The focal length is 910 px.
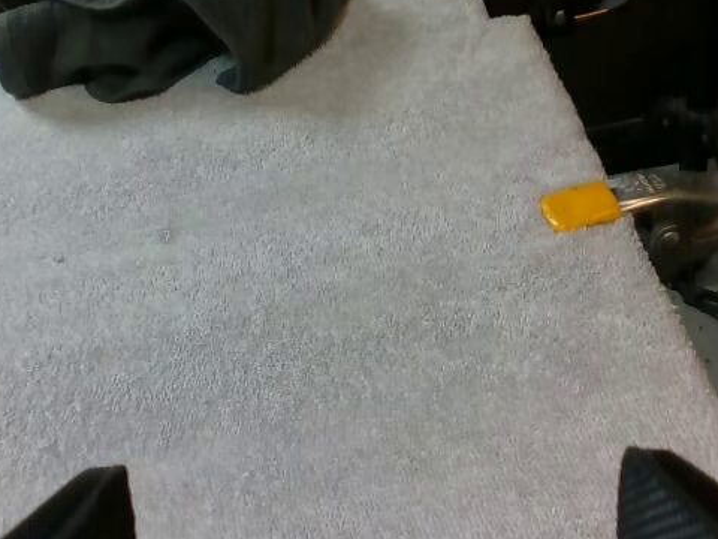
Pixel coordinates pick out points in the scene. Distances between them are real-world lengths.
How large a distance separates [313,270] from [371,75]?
17.7 centimetres

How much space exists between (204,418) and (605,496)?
0.178 meters

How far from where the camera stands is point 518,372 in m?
0.410

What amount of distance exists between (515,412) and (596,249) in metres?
0.108

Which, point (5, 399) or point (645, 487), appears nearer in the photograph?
point (645, 487)

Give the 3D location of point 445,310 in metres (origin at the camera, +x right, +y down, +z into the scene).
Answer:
(0.042, 0.020, 0.443)

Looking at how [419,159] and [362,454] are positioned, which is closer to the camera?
[362,454]

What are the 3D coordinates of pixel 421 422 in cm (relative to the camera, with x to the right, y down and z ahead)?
(2.7, 6.7, 39.7)

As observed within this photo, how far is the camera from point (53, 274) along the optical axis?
19.80 inches

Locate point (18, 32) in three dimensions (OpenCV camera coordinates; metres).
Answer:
(-0.216, -0.151, 0.584)

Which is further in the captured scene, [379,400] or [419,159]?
[419,159]

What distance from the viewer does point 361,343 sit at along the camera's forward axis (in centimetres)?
43.5

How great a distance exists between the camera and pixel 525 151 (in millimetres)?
520

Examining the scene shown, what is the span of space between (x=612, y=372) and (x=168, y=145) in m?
0.313

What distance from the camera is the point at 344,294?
0.460m

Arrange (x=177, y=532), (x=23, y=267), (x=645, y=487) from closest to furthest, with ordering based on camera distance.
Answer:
1. (x=645, y=487)
2. (x=177, y=532)
3. (x=23, y=267)

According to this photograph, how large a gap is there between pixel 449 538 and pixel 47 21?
0.418 metres

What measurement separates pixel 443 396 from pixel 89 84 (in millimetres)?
346

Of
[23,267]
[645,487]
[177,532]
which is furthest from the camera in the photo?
[23,267]

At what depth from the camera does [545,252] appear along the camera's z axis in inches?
18.17

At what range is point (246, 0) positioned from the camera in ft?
1.907

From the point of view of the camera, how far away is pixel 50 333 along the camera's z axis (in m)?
0.471

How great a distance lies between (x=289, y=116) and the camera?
579mm
